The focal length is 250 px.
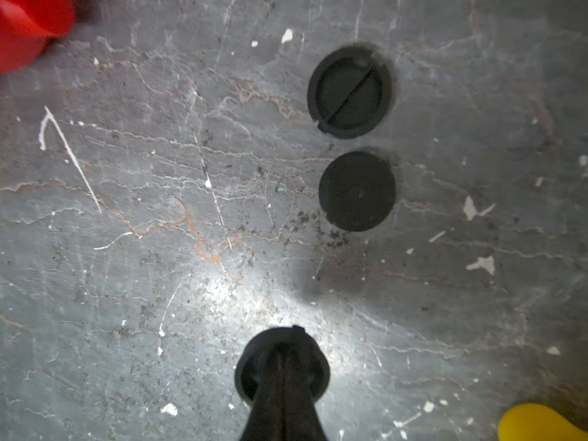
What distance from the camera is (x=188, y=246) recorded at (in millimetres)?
140

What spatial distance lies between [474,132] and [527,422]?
0.120 meters

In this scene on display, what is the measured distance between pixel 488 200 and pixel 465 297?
42 mm

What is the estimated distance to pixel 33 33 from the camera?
11.8cm

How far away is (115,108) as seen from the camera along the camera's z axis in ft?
0.451

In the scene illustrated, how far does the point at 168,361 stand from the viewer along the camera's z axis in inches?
6.04

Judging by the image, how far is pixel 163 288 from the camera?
0.147 m

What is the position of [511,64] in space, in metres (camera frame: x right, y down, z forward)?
(0.087, -0.058, 0.102)

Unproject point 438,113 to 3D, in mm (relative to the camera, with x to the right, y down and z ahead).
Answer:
(62, -43, 109)

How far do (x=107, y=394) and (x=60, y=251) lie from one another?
97mm

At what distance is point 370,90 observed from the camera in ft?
0.362

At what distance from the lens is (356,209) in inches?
4.52

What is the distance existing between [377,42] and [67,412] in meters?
0.299

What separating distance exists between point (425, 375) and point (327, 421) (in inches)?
2.28

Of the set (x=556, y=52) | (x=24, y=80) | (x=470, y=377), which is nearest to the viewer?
(x=556, y=52)

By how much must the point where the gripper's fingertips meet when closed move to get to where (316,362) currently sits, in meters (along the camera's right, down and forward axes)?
(0.010, -0.002, -0.004)

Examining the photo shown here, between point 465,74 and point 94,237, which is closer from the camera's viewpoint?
point 465,74

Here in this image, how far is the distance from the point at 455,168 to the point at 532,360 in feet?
0.291

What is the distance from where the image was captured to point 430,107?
0.109 metres

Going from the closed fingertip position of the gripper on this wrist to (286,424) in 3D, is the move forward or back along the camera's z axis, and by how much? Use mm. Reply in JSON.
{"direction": "back", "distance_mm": 37}

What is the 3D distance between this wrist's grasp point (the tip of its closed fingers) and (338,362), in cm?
4.9

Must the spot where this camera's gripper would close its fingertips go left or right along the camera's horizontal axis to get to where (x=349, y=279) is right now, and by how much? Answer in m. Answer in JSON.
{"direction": "right", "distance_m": 0.030}

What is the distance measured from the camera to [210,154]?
0.428 feet

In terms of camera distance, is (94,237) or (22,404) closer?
(94,237)

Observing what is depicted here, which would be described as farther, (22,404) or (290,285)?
(22,404)

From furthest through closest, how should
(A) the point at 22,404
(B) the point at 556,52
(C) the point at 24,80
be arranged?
(A) the point at 22,404 > (C) the point at 24,80 > (B) the point at 556,52

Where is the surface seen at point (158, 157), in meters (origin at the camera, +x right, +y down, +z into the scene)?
(-0.076, -0.033, 0.136)
